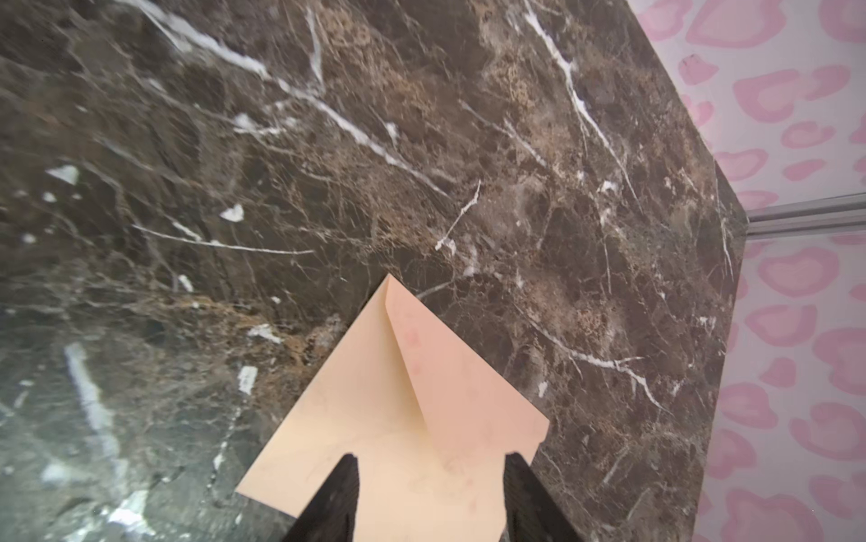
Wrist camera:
### The gripper must shift which way to line up with the envelope, left or right? Reply in plain English.
I'm going with left.

### Moving forward 40 millimeters along where it's aimed, does the hand stay short of the envelope? (Y/N)
Y.

